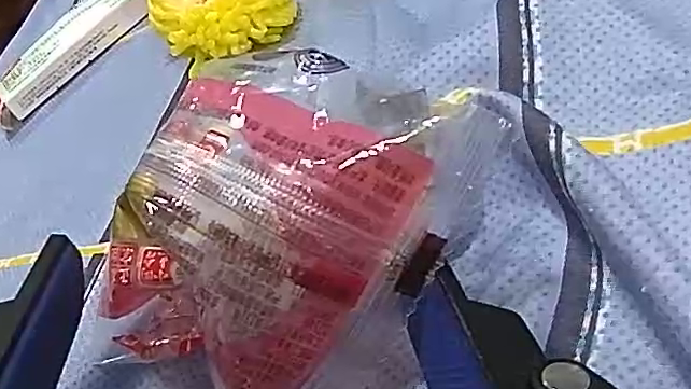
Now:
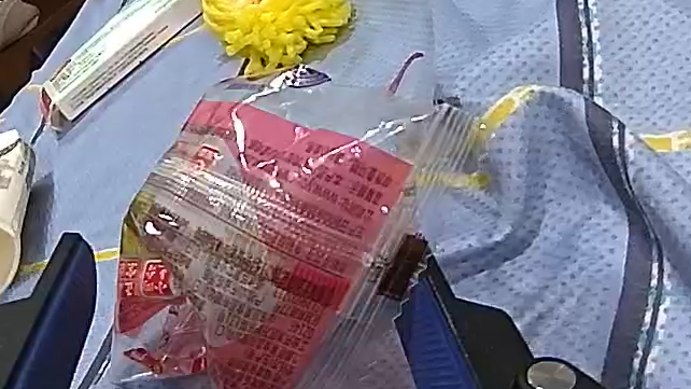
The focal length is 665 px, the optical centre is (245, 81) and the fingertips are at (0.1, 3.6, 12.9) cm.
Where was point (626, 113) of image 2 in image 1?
[567, 116]
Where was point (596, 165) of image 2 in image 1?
[534, 168]
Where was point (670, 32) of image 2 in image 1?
[614, 34]
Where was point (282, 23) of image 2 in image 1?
[227, 22]
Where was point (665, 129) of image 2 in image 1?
[607, 132]
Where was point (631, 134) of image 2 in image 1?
[568, 137]
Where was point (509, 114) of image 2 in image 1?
[448, 117]
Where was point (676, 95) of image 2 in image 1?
[619, 97]
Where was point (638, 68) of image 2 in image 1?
[581, 69]
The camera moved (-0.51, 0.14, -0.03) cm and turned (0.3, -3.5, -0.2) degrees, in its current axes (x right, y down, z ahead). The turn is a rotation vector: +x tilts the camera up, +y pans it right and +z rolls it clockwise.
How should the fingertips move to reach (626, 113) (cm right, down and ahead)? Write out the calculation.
Same point in image 1: (567, 116)
Lens distortion: too large to triangulate
Depth ≈ 12.4 cm
Right of the camera ≈ 8.1 cm
Down from the camera ≈ 0.7 cm
Offset = (right, down, depth) - fingertips = (8.1, 0.7, 12.4) - (0.1, 3.6, 12.9) = (8.0, -2.9, -0.5) cm
Between the fingers? no
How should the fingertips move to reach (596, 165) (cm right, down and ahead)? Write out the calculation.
Same point in image 1: (534, 168)
Lens distortion: too large to triangulate
Depth ≈ 12.0 cm
Right of the camera ≈ 7.1 cm
Down from the camera ≈ 1.7 cm
Offset = (right, down, depth) - fingertips = (7.1, 1.7, 12.0) - (0.1, 3.6, 12.9) = (7.0, -1.9, -0.9) cm
Between the fingers? no
